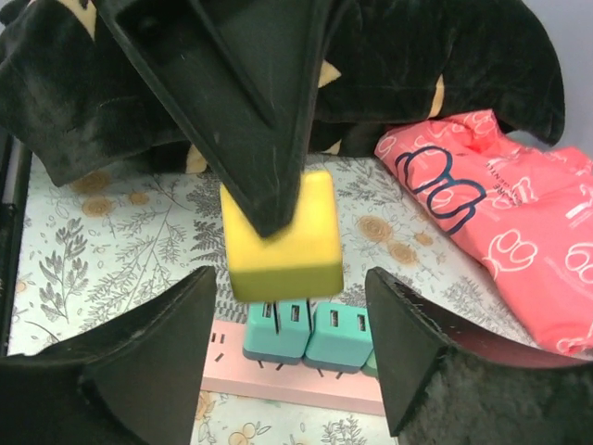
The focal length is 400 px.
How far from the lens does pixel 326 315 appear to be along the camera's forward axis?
25.6cm

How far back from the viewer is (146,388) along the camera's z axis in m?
0.08

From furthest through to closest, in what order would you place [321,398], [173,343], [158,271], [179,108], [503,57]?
[503,57], [158,271], [321,398], [179,108], [173,343]

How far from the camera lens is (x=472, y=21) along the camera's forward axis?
0.47 meters

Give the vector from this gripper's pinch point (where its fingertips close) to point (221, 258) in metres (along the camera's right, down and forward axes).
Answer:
(-0.066, 0.013, 0.220)

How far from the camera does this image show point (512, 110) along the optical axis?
533 millimetres

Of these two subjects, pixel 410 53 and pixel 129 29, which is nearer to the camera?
pixel 129 29

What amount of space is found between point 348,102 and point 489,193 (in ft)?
0.59

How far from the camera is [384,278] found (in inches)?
5.11

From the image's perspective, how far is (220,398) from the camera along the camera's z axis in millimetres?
278

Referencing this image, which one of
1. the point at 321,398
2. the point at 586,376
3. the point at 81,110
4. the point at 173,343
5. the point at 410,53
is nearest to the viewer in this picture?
the point at 586,376

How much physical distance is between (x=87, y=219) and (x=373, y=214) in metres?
0.29

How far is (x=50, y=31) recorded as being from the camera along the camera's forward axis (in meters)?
0.29

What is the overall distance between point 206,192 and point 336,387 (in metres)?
0.25

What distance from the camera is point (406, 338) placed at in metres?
0.10

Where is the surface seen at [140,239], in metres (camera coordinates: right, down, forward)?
(-0.144, 0.016, 0.367)

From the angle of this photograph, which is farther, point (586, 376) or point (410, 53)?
point (410, 53)

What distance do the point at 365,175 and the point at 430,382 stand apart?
1.429 feet

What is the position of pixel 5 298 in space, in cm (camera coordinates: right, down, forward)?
(-22.4, 5.9, 30.1)

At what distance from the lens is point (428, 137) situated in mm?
487

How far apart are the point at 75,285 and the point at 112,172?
14.8 cm

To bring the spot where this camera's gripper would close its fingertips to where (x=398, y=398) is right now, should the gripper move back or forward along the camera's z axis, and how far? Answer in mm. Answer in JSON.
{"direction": "back", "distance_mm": 44}

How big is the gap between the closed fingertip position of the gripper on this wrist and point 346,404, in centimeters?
17.2

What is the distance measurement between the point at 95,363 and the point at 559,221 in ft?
1.45

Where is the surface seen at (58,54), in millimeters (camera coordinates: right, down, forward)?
(-177, -125, 295)

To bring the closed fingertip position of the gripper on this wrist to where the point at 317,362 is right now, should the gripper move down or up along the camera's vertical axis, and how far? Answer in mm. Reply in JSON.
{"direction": "down", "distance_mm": 75}

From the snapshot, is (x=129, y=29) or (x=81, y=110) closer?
(x=129, y=29)
